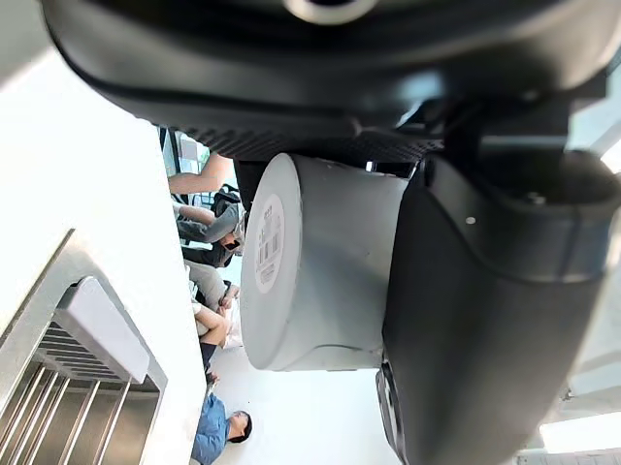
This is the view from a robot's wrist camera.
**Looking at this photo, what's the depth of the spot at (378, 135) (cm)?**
7

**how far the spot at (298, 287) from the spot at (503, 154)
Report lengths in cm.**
5

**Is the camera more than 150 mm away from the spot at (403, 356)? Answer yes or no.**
No

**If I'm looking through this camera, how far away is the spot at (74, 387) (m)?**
0.33

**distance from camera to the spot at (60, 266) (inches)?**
7

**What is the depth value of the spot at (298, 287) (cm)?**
7

